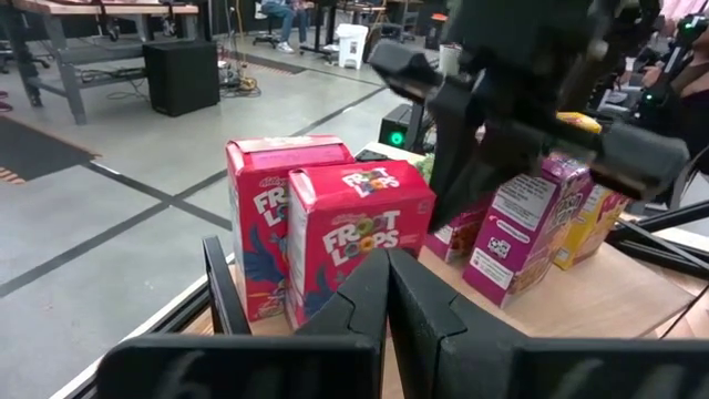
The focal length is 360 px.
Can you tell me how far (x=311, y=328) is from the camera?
6.0 centimetres

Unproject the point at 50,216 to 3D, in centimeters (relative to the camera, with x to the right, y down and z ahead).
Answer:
(-159.4, 7.3, 184.6)

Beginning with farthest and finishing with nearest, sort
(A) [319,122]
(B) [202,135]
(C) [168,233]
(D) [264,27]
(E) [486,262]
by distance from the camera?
1. (D) [264,27]
2. (A) [319,122]
3. (B) [202,135]
4. (C) [168,233]
5. (E) [486,262]

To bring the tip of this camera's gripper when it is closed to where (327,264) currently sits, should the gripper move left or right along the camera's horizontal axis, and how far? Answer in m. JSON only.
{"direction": "left", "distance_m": 0.027}

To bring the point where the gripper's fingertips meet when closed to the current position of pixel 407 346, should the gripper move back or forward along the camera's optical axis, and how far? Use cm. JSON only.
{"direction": "back", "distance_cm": 3.0}

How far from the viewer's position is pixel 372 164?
21.3cm

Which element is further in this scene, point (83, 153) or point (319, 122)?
point (319, 122)

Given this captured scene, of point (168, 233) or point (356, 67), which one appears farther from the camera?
point (356, 67)

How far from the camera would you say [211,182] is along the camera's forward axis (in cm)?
232.3

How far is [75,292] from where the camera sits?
146.5cm

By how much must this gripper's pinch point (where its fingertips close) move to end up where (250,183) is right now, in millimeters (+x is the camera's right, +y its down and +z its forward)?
(-70, -30, 92)

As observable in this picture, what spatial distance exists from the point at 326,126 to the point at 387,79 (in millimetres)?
3240

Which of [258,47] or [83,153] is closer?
[83,153]

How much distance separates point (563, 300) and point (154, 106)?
12.128 feet

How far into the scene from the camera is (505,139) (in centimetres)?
19.9

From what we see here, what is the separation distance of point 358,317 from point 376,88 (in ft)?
16.49

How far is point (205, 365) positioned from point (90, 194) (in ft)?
8.30

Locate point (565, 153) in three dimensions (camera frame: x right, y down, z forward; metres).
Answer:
(0.116, -0.027, 0.199)

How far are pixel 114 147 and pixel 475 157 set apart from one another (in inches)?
117.25

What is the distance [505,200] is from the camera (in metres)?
0.27

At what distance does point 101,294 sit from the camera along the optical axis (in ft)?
4.83

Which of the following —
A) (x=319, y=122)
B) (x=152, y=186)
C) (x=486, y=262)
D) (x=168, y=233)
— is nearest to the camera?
(x=486, y=262)

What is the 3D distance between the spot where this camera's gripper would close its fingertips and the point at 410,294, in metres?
0.03

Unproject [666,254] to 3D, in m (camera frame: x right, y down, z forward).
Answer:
(0.554, 0.093, 0.636)

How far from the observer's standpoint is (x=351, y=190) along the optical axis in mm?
189

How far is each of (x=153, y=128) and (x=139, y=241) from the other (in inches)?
60.12

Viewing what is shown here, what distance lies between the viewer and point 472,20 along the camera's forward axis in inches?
6.61
